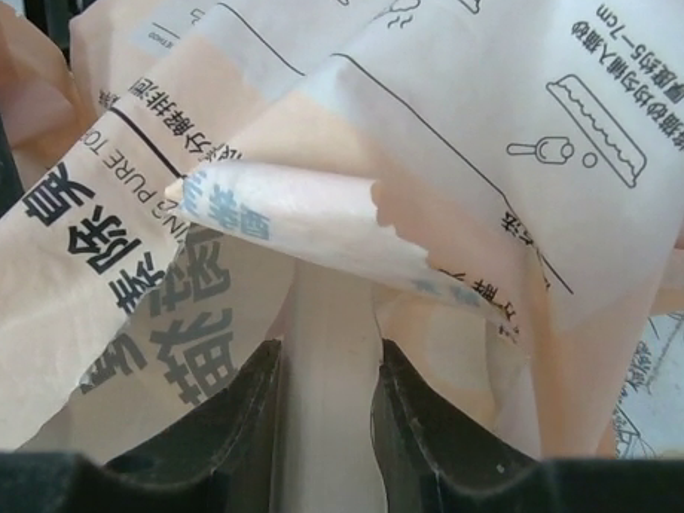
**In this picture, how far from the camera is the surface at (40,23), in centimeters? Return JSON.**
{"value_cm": 32}

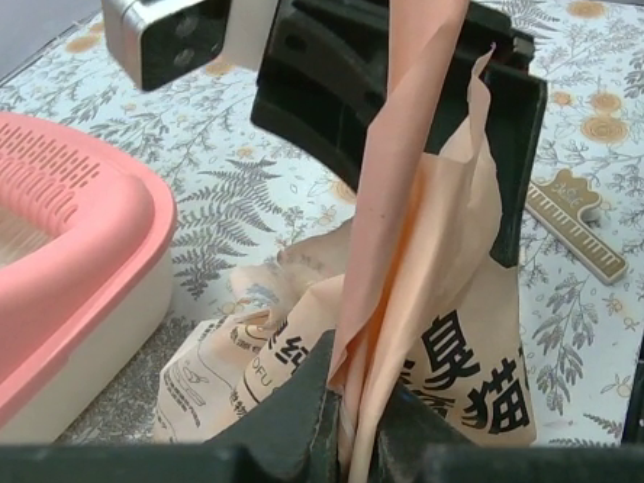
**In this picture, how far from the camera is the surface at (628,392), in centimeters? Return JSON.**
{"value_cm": 33}

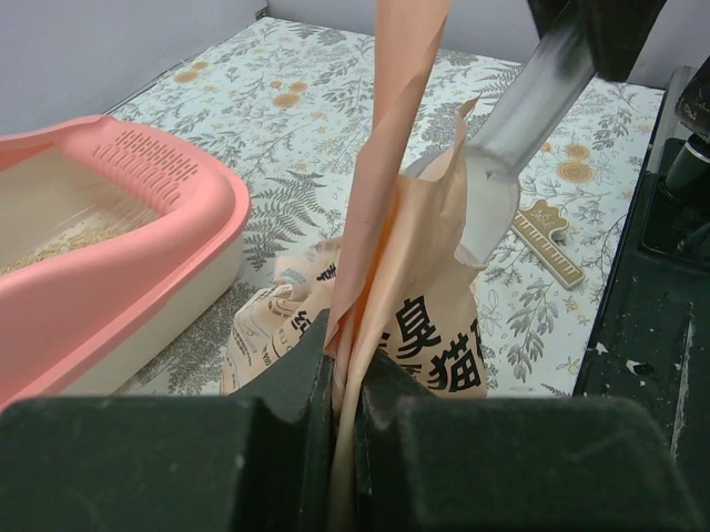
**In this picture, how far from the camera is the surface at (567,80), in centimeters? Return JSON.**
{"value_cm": 18}

